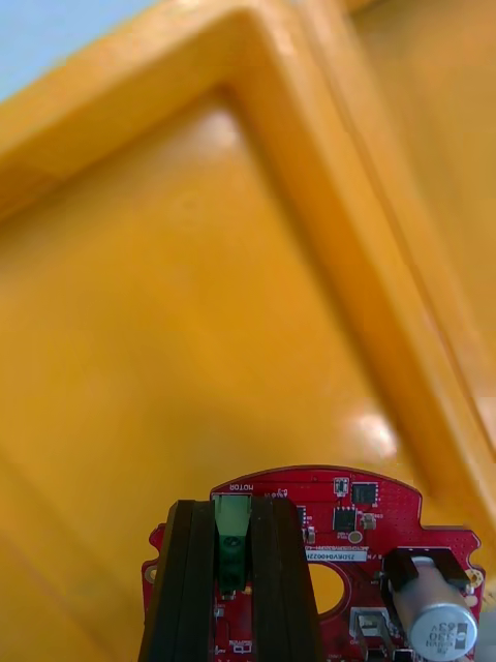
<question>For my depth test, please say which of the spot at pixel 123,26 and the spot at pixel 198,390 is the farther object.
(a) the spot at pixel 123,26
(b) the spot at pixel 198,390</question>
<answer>b</answer>
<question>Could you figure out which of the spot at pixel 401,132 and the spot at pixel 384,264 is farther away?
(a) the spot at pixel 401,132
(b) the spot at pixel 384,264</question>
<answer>a</answer>
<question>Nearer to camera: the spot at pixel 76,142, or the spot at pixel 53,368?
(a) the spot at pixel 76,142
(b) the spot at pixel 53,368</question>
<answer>a</answer>
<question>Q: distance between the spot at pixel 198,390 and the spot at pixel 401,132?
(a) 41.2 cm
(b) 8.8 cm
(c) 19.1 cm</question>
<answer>c</answer>
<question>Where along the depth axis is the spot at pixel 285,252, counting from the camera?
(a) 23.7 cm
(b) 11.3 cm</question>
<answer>a</answer>
